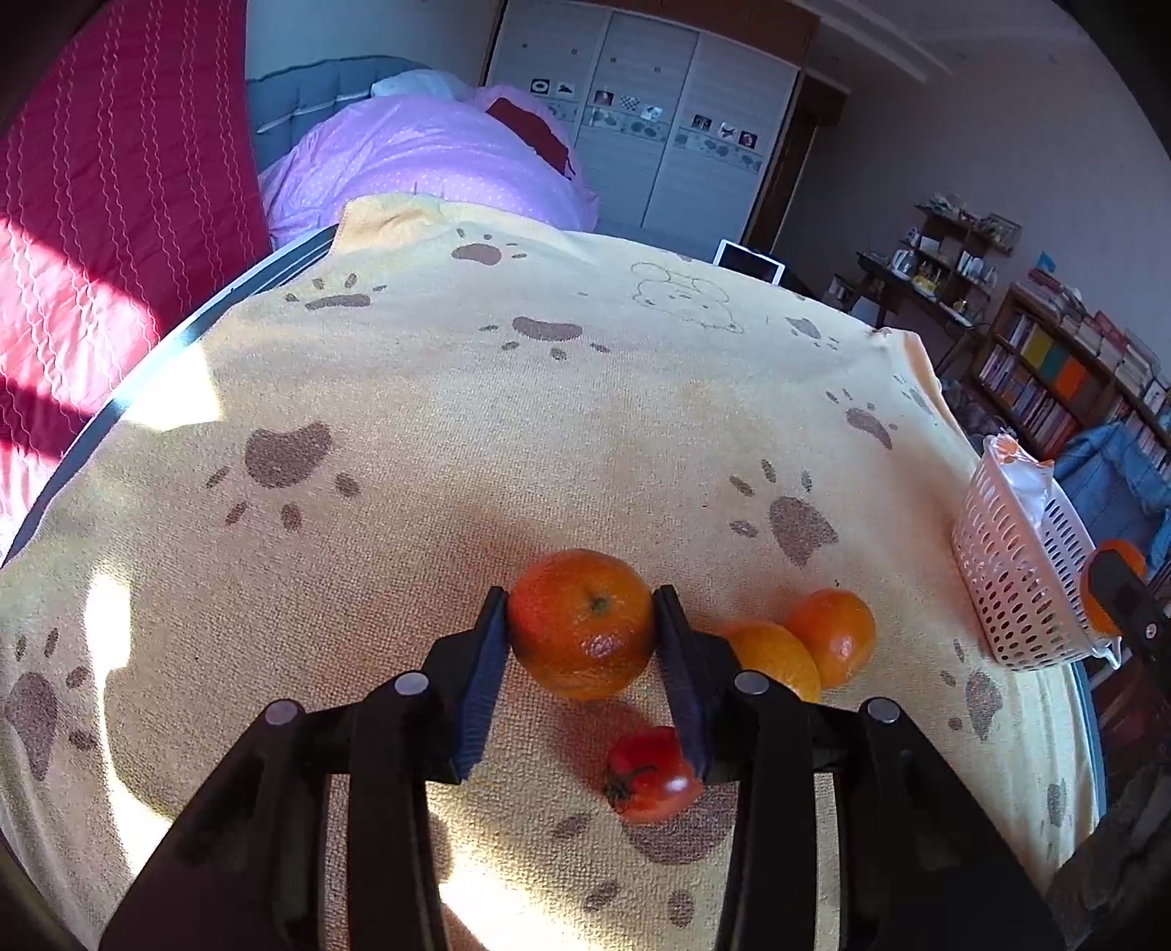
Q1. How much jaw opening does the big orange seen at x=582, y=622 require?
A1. about 3.5 cm

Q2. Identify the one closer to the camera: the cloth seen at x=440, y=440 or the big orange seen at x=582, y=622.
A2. the big orange

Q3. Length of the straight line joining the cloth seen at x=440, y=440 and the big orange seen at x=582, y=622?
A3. about 11.7 cm

